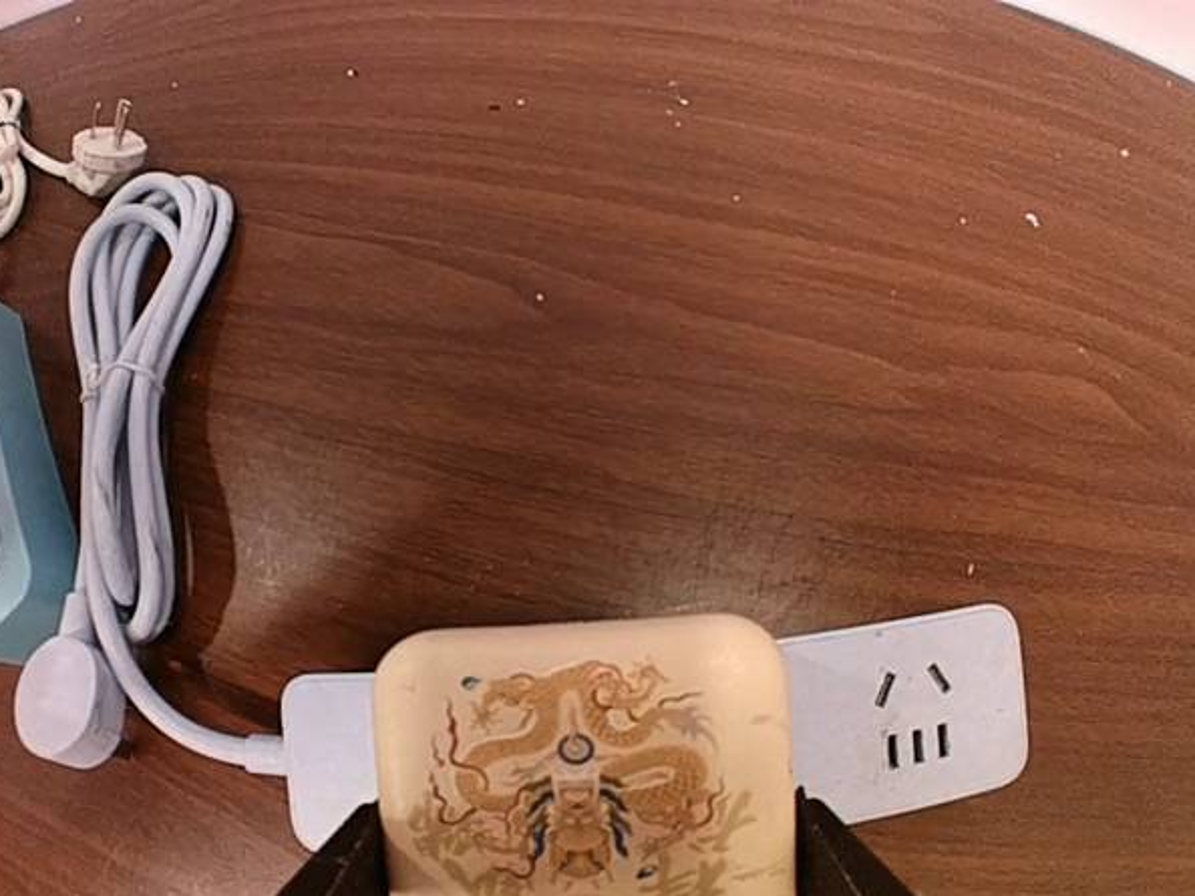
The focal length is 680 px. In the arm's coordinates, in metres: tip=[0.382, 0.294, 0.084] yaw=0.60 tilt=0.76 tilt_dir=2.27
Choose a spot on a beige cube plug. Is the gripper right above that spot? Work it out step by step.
Beige cube plug: pixel (584, 776)
Spot straight below the gripper: (588, 844)
Error right in the image: about 0.001 m
Error up in the image: about 0.012 m
Image right, in the arm's axes = (cos(yaw), sin(yaw)) = (cos(0.60), sin(0.60)) = (0.825, 0.565)
Image up, in the arm's axes = (-sin(yaw), cos(yaw)) = (-0.565, 0.825)
Move = error right * image right + error up * image up = 0.001 * (0.825, 0.565) + 0.012 * (-0.565, 0.825) = (-0.006, 0.010) m
Goal = tip + move = (0.382, 0.294) + (-0.006, 0.010) = (0.376, 0.304) m
Length of the move = sqrt((-0.006)^2 + 0.010^2) = 0.012 m
Lined up (within 0.02 m)? 0.012 < 0.02, so yes
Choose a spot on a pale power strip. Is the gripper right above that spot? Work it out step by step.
Pale power strip: pixel (912, 715)
Spot straight below the gripper: (588, 844)
Error right in the image: about 0.068 m
Error up in the image: about 0.015 m
Image right, in the arm's axes = (cos(yaw), sin(yaw)) = (cos(0.60), sin(0.60)) = (0.825, 0.565)
Image up, in the arm's axes = (-sin(yaw), cos(yaw)) = (-0.565, 0.825)
Move = error right * image right + error up * image up = 0.068 * (0.825, 0.565) + 0.015 * (-0.565, 0.825) = (0.048, 0.051) m
Goal = tip + move = (0.382, 0.294) + (0.048, 0.051) = (0.430, 0.345) m
Length of the move = sqrt(0.048^2 + 0.051^2) = 0.070 m
Lined up (within 0.02 m)? 0.070 >= 0.02, so no
